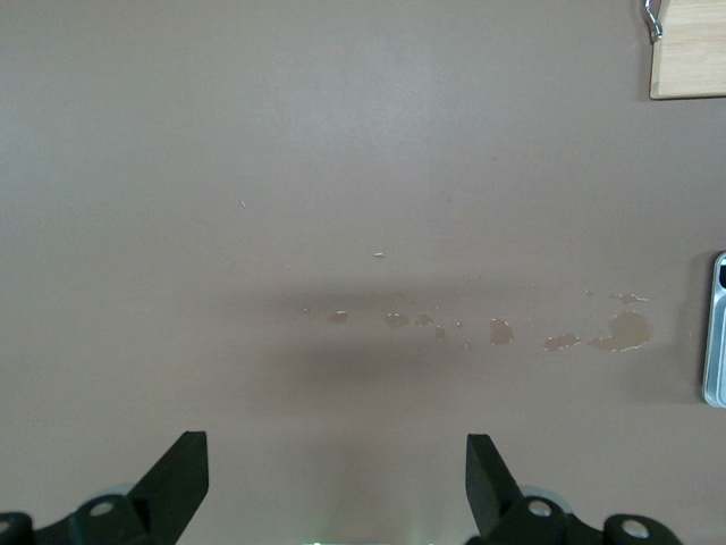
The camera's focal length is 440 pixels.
Report the depth value at pixel (538, 48). (in cm)
=> Maybe 49.5 centimeters.
What's the z-distance of pixel (125, 330) from the camera (cm)?
=> Maybe 58.1 centimeters.
What is the distance between pixel (538, 48) and pixel (339, 84), measured point to point (cm)?
=> The distance is about 22.9 centimeters.
What distance separates pixel (413, 275) from the camera (cm)?
=> It's 55.3 centimeters away.
how far is pixel (44, 460) from pixel (125, 330) in real life
(in cm)
=> It comes to 24.2 centimeters.
Which one is more distant from the lens: pixel (339, 84) or pixel (234, 455)?
=> pixel (234, 455)
what is distance of pixel (44, 460) to the camera
(in cm)
=> Looks like 62.5 centimeters.
